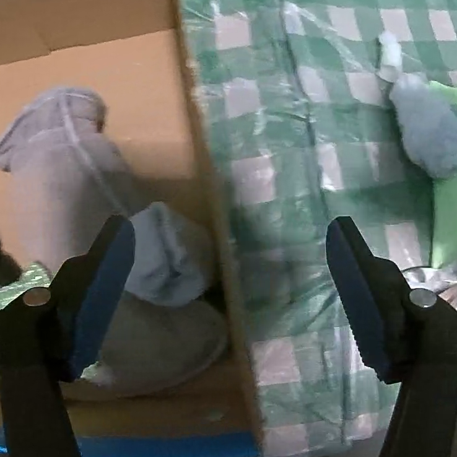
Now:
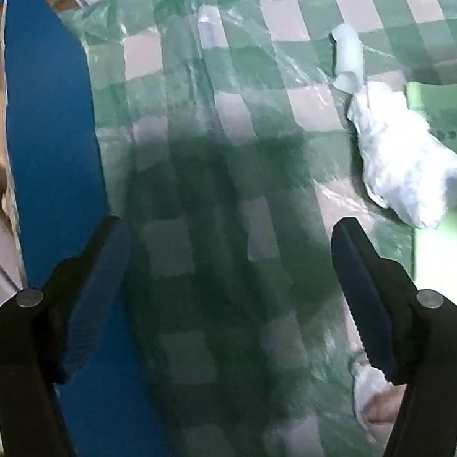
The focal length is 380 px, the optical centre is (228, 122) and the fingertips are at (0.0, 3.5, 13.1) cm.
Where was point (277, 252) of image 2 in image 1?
[342, 186]
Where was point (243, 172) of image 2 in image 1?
[319, 124]
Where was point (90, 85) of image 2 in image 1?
[185, 49]
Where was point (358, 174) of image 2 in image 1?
[396, 139]
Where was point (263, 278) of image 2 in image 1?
[332, 204]
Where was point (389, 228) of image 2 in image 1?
[416, 182]
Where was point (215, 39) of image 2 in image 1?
[295, 28]
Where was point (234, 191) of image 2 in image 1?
[311, 138]
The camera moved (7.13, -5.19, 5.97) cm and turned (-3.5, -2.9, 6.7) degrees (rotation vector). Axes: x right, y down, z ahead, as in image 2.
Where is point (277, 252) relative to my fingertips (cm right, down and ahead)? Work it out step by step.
Same point in image 1: (342, 186)
Lens distortion: small
With the camera's turn undone = (342, 186) rotated by (3.5, 2.9, -6.7) degrees = (368, 148)
Disparity in y = 148 − 252 = -104 px
Pixels from centre = 148 − 122 = 26 px
Depth = (focal length × move down − pixels from centre × move ahead) ÷ disparity = (380 × (-5.19) − 26 × 5.97) ÷ (-104) = (-1972.2 − 155.22) ÷ (-104) = -2127.42 ÷ (-104) = 20.5 cm
Right of the camera ≈ 2.8 cm
Down from the camera ≈ 7.3 cm
Offset = (right, down, depth) − fingertips = (2.8, 7.3, 20.5) − (0.0, 3.5, 13.1) = (2.8, 3.8, 7.4) cm
If I closed now, would that point be between the fingertips? no
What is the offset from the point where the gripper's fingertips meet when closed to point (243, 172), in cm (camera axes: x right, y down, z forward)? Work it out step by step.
Same point in image 1: (319, 124)
Lens distortion: small
With the camera's turn undone = (319, 124) rotated by (3.5, 2.9, -6.7) degrees = (338, 89)
Disparity in x = 338 − 243 = 95 px
Pixels from centre = 338 − 228 = 110 px
Depth = (focal length × move right − pixels from centre × move ahead) ÷ disparity = (380 × 7.13 − 110 × 5.97) ÷ 95 = (2709.4 − 656.7) ÷ 95 = 2052.7 ÷ 95 = 21.6 cm
Right of the camera = (x − centre x) × depth ÷ focal length = (243 − 228) × 21.6 ÷ 380 = 0.9 cm
Down from the camera = (y − centre y) × depth ÷ focal length = (172 − 122) × 21.6 ÷ 380 = 2.8 cm
Offset = (right, down, depth) − fingertips = (0.9, 2.8, 21.6) − (0.0, 3.5, 13.1) = (0.9, -0.7, 8.5) cm
If I closed now, would that point be between the fingertips? no
